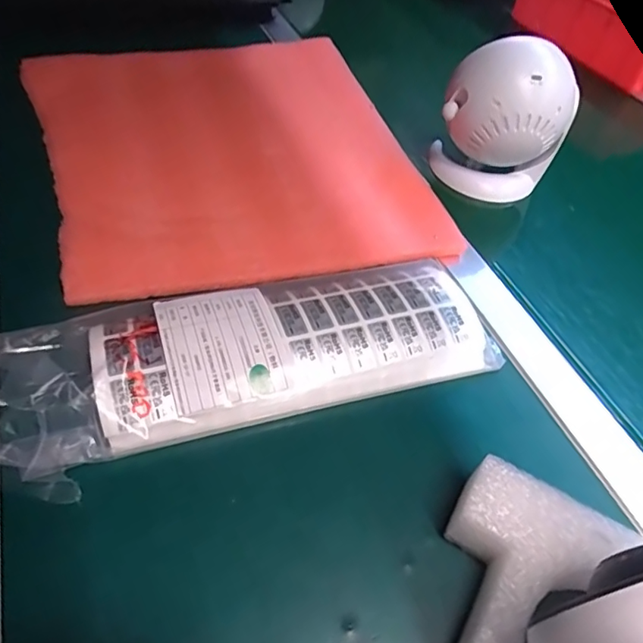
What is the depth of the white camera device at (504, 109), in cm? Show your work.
Endpoints: (539, 36), (467, 197)
Actual size ≈ 17.3 cm
Size in pixels = √((539 - 467)² + (197 - 36)²) = 176 px
Focal length ≈ 530 px
Distance = focal length · actual size / size in pixels = 530 · 17.3 / 176 = 52.1 cm
